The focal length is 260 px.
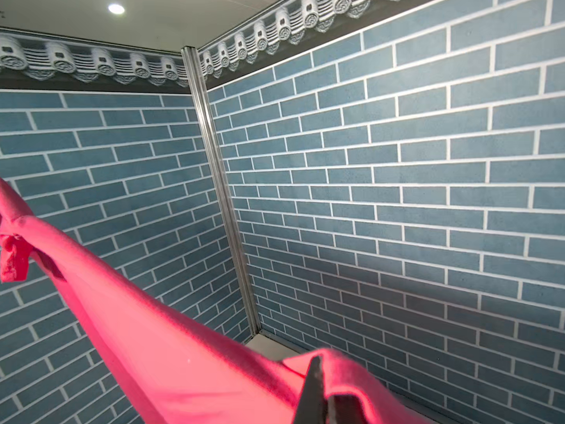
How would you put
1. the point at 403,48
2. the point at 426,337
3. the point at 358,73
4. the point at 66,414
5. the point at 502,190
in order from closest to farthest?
the point at 502,190
the point at 403,48
the point at 358,73
the point at 426,337
the point at 66,414

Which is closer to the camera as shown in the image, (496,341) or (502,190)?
(502,190)

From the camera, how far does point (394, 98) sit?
1.577 ft

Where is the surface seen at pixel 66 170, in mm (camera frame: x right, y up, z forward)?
(-478, 86, 681)

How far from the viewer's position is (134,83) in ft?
2.516

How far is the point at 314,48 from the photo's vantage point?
0.568 metres

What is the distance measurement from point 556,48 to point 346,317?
68.8 centimetres

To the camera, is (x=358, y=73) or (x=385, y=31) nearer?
(x=385, y=31)

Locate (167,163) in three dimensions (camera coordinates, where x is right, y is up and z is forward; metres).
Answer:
(-0.326, 0.131, 0.836)

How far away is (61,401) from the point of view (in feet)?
2.288

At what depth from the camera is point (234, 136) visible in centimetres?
84.8

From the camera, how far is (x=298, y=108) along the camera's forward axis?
2.113 ft

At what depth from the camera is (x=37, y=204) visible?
651 mm

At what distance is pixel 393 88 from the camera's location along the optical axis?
1.564ft

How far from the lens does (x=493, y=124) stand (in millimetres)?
384

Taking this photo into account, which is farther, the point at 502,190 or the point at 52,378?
the point at 52,378

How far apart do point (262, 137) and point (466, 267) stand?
1.928 feet

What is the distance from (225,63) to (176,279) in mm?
616

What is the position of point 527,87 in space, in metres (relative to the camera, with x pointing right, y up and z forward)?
(0.368, 0.176, 0.344)

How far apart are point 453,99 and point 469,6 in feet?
0.406

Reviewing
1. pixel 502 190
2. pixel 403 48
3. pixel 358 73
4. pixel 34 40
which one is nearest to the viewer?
pixel 502 190

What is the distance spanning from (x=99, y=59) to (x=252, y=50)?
0.362m

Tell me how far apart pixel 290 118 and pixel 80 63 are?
48.8 centimetres
